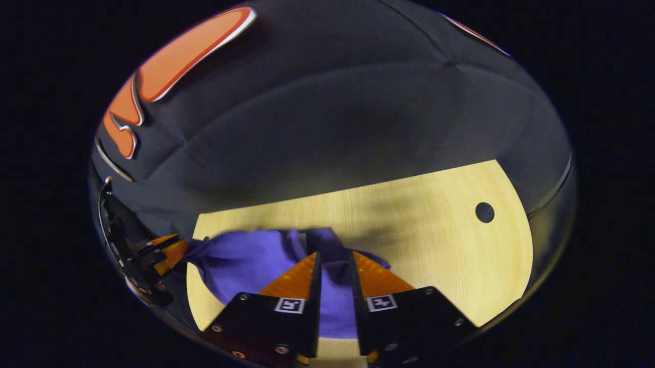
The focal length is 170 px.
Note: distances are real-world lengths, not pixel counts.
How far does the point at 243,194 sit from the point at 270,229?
0.120m

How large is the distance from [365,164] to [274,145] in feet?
0.495

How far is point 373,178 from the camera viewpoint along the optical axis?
1.094 ft

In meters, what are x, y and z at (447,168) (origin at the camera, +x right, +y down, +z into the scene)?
(0.279, -0.054, 0.313)

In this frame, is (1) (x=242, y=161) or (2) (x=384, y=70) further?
(1) (x=242, y=161)

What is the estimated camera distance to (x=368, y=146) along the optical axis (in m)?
0.223

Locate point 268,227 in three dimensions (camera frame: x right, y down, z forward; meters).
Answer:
(-0.155, 0.114, 0.397)

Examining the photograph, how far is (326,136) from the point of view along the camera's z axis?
0.197m

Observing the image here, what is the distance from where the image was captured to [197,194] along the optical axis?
32.8 cm

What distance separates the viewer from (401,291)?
0.074 meters

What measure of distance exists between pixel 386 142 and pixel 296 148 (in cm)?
12.6

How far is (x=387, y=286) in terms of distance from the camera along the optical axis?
8.2 centimetres

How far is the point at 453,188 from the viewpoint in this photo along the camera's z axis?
0.983 feet

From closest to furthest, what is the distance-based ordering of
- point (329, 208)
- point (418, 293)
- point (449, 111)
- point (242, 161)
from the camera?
point (418, 293) < point (449, 111) < point (242, 161) < point (329, 208)

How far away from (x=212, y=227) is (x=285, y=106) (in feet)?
1.815

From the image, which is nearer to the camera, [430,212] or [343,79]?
[343,79]

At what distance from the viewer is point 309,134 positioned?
191 millimetres

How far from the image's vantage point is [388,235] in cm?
29.7

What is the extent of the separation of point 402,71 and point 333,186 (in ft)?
0.958

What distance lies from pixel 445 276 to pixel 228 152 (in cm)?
43.3

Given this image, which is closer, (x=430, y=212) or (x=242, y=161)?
(x=242, y=161)

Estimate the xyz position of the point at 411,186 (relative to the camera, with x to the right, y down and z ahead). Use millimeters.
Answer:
(188, -5, 342)

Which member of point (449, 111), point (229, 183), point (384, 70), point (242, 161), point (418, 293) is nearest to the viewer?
point (418, 293)
